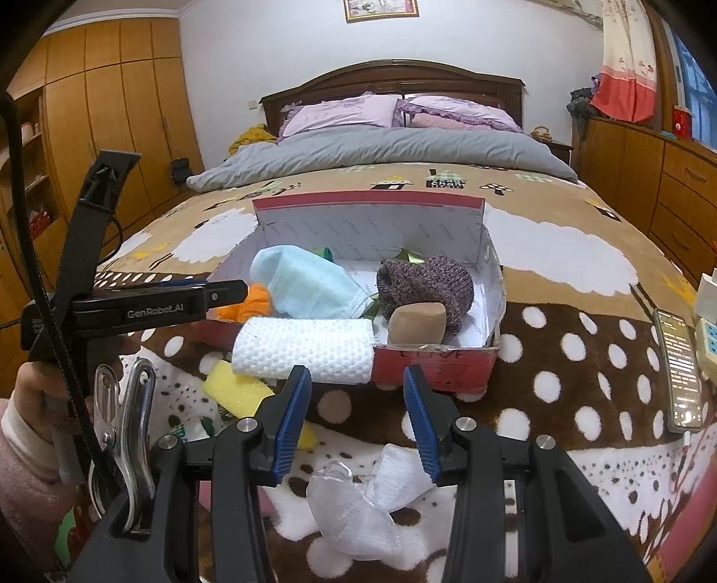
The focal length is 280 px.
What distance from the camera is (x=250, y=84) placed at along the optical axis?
5.737ft

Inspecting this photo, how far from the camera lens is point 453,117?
1.205m

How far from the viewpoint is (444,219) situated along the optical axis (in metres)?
0.268

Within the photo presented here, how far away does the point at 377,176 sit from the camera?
747mm

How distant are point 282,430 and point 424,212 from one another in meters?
0.252

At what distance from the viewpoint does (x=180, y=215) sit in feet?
2.728

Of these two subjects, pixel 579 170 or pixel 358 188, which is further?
pixel 579 170

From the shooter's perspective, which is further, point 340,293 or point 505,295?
point 340,293

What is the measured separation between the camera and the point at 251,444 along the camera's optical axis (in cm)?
6.9

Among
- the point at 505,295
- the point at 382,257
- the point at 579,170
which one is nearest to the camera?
the point at 505,295

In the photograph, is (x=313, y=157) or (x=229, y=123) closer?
(x=313, y=157)

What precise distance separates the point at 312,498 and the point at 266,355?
0.082 m

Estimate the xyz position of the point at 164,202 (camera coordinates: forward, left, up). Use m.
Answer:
(1.928, 1.771, 0.904)

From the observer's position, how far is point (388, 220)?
0.957 feet

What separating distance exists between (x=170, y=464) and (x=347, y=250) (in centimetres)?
30.3

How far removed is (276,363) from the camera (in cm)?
13.5

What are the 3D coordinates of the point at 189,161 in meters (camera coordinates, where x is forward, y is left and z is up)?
(2.104, 1.689, 1.391)

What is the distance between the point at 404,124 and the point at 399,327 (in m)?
1.552

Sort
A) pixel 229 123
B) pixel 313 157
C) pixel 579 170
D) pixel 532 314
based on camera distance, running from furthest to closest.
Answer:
pixel 229 123 > pixel 579 170 > pixel 313 157 > pixel 532 314

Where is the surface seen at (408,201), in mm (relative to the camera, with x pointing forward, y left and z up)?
(266, -50, 103)

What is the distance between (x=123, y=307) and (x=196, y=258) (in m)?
0.389

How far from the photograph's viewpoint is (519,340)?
0.210 meters

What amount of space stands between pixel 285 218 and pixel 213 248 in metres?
0.228
